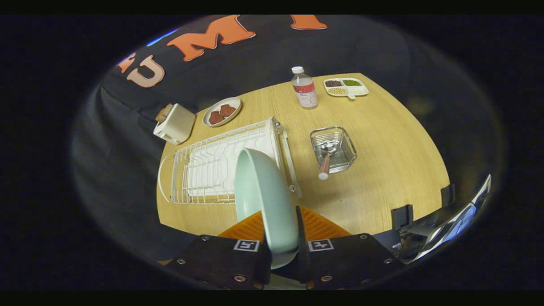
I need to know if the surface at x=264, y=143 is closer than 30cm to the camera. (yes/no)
No.
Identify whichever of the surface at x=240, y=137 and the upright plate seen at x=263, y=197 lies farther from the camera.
The surface at x=240, y=137.
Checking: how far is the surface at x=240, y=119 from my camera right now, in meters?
0.529m.
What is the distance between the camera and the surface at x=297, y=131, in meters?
0.417m.
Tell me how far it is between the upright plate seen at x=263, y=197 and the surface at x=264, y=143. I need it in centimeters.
33.0cm.
